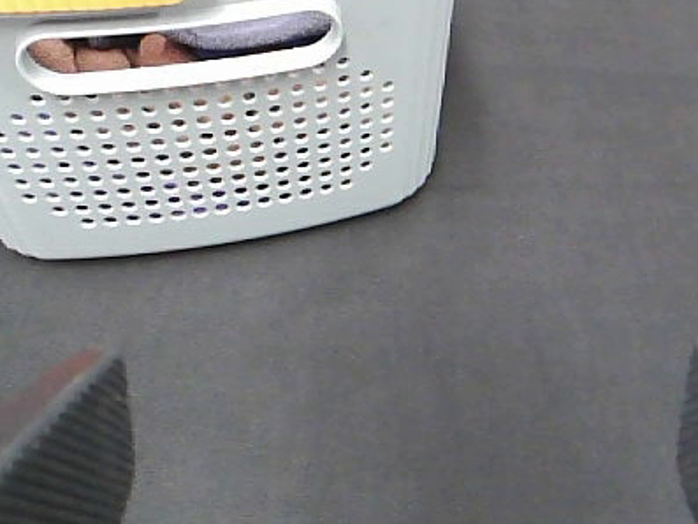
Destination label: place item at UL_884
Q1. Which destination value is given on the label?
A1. The destination value is UL_884.

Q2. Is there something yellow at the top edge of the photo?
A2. Yes, something yellow is visible at the top left.

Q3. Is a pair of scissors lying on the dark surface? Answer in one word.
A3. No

Q4. Can you tell how far the grey perforated basket located at column 217, row 148 is from the camera, in millimeters? Return JSON.
A4. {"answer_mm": 384}

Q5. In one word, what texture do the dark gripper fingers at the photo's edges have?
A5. Ridged

